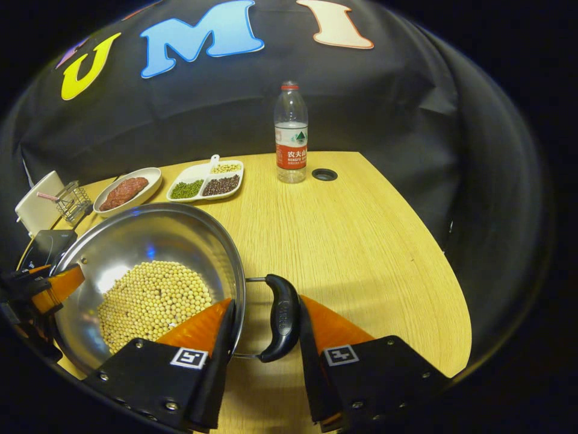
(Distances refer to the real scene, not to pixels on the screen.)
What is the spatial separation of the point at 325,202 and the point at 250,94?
13.71 inches

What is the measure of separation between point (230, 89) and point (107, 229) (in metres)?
0.434

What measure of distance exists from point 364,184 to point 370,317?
28.8cm

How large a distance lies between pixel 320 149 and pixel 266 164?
6.27 inches

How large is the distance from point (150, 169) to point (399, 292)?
2.013ft

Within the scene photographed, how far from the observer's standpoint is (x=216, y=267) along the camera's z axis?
0.186 metres

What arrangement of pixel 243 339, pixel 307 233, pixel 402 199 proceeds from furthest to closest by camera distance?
pixel 402 199, pixel 307 233, pixel 243 339

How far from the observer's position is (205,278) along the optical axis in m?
0.189

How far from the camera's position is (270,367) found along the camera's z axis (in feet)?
0.407

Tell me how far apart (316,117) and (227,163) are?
0.261 m

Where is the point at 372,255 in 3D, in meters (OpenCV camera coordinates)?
(0.109, 0.054, 0.230)

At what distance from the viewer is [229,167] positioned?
42.0 cm

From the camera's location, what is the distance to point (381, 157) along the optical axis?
496mm

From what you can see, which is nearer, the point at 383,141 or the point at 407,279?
the point at 407,279

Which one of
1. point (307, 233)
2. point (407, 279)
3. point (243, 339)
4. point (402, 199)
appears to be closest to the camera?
point (243, 339)

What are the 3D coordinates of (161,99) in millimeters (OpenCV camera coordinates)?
(-322, -368, 341)

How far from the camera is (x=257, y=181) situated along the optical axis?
1.256 ft

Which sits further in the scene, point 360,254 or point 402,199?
point 402,199

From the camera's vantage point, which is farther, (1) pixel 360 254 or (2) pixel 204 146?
(2) pixel 204 146

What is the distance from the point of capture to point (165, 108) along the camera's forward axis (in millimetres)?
365

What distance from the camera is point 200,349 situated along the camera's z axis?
6.6 cm

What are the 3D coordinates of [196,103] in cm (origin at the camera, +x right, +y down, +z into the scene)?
(-22.2, -33.4, 37.5)

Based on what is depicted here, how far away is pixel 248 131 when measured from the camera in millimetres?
449
